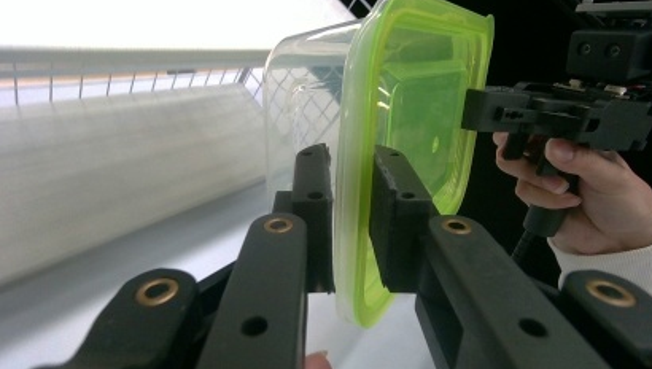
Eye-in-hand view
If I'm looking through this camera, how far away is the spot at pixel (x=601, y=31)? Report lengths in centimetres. Roughly 22.9 cm.
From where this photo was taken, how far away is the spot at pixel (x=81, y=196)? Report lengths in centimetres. 29.4 cm, roughly.
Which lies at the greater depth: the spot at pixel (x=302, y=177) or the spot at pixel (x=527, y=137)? I'd go with the spot at pixel (x=527, y=137).
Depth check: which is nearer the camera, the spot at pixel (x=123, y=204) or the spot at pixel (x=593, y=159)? Closer: the spot at pixel (x=593, y=159)
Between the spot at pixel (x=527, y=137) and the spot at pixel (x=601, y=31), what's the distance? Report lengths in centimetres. 8.3 cm
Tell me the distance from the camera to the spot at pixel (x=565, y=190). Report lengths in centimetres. It's about 23.8 cm away.
